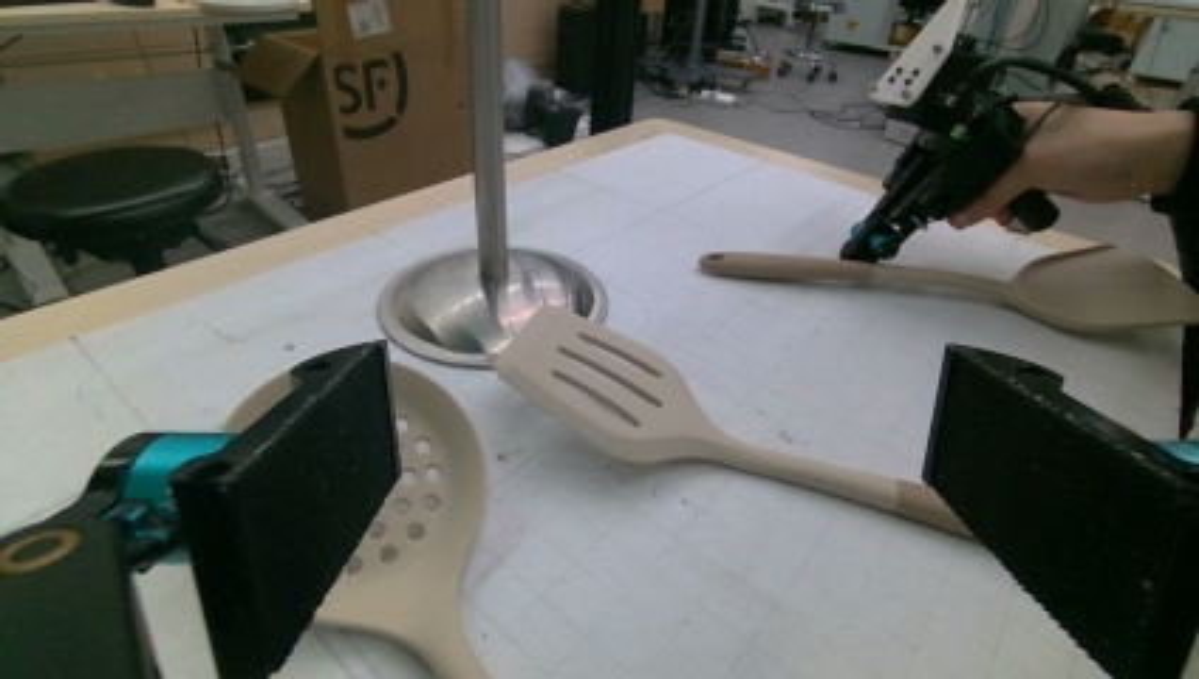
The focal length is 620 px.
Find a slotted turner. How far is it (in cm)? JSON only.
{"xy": [394, 595], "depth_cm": 22.6}
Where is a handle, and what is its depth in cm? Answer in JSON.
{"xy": [742, 264], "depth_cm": 44.8}
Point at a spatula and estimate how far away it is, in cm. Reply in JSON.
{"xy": [606, 386], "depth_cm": 29.6}
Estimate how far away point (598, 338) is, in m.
0.319
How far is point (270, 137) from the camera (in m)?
2.379
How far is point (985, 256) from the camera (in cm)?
51.6
